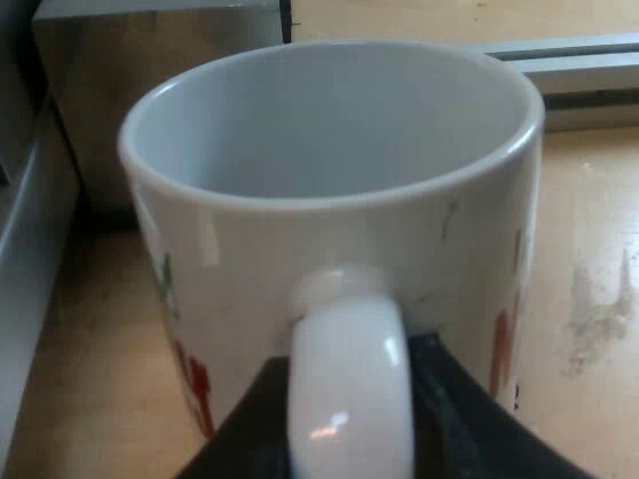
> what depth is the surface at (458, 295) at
121 mm
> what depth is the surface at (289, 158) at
176 mm
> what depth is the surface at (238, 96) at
165 mm
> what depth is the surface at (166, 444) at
198 mm
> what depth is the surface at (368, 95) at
169 mm
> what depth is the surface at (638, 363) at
212 mm
